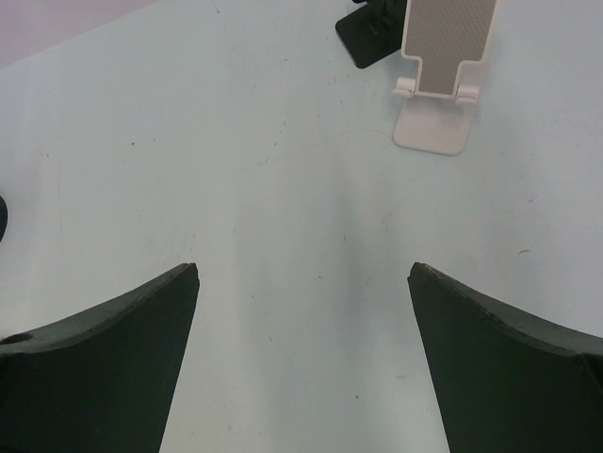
distance from camera to the spot at (19, 178)?

roughly 519 mm

Say whether the spot at (249, 330) is located less than 900 mm from the camera that shot this. Write 1 for yes and 0 for no.

1

Please report the distance between the lens and the spot at (306, 321).

roughly 340 mm

The spot at (563, 399) and the spot at (301, 245): how much farther off is the second one?

roughly 300 mm

